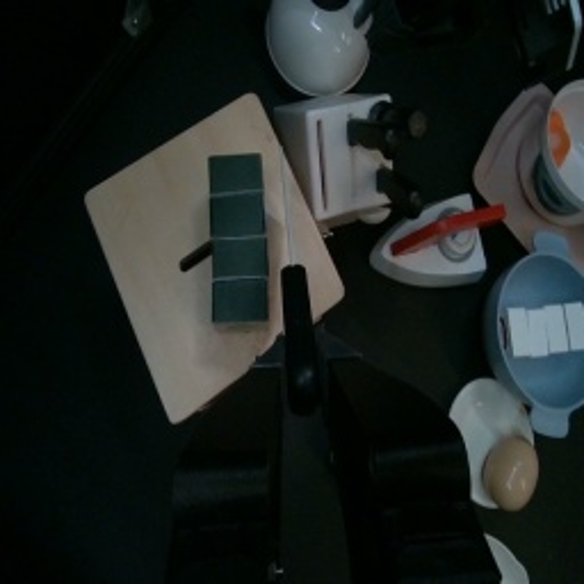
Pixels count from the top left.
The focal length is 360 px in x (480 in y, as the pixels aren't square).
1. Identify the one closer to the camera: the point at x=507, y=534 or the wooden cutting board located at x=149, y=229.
wooden cutting board located at x=149, y=229
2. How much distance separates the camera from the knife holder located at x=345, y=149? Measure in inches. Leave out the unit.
10.9
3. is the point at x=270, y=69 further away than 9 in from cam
Yep
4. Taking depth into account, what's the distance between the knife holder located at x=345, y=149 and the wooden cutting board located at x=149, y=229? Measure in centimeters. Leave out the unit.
15.4
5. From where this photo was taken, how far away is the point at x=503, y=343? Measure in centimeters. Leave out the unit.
35.0
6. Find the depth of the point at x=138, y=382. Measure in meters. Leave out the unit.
0.352
